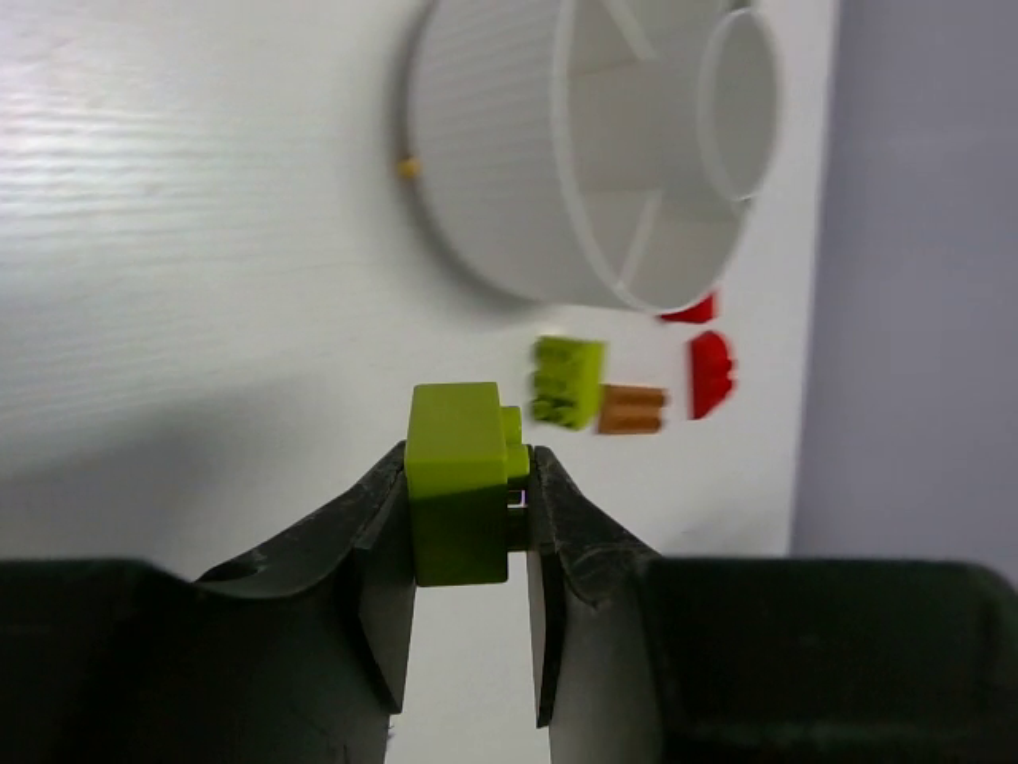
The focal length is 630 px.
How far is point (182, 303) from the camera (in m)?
0.207
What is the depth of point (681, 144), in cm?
21.3
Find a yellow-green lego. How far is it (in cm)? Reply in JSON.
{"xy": [465, 457], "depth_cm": 11.6}
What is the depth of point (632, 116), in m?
0.221
